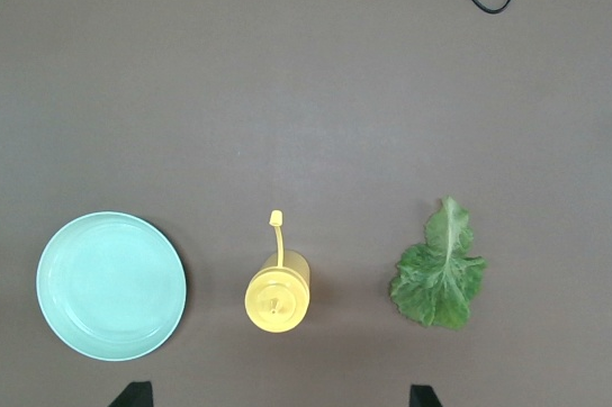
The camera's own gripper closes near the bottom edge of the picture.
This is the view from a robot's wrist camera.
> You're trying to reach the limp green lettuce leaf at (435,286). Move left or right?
Right.
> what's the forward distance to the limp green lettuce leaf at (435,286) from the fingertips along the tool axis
39.8 centimetres.
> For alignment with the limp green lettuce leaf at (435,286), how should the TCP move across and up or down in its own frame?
17.3 centimetres to the right, 4.9 centimetres down.
